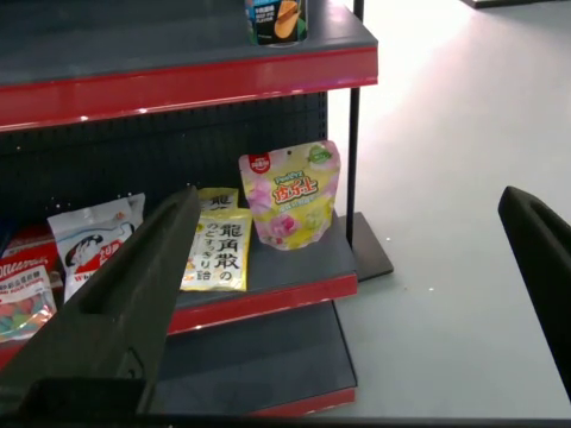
More than 200 cm between the camera and point x=422, y=323? Yes or no?
Answer:
No.
Need depth of point x=540, y=409 from the camera. Tell me briefly.
Answer:
I'd estimate 100.2 cm.
In this image, which is closer: point x=217, y=164 or point x=533, y=68? Tell me briefly.
Answer:
Point x=217, y=164, by the look of it.
Tell me if point x=186, y=379 is beyond 70 cm from the camera. Yes or no?
Answer:
Yes.
Point x=540, y=409 is how far from point x=295, y=371? Tell me briefly.
Answer:
The distance is about 67.7 cm.
So how far is point x=186, y=379 from point x=217, y=164? Tell me briefly.
Answer:
The distance is about 56.6 cm.
